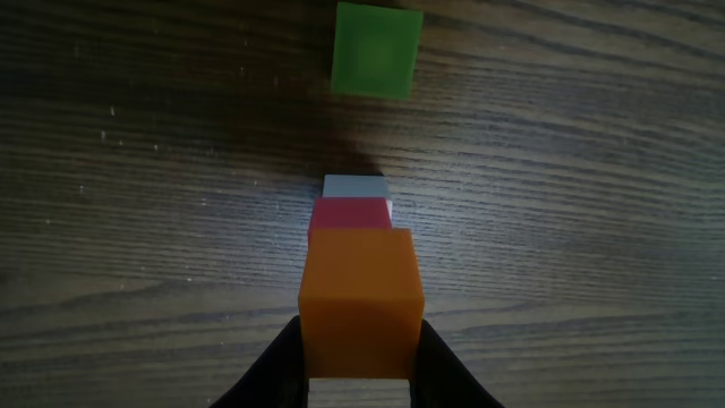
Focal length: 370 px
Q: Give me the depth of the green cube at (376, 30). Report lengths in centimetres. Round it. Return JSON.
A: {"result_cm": 11}
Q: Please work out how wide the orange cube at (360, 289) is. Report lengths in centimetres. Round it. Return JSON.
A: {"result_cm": 3}
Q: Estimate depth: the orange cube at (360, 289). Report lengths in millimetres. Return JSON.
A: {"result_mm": 83}
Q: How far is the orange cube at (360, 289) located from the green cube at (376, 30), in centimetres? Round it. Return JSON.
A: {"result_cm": 8}
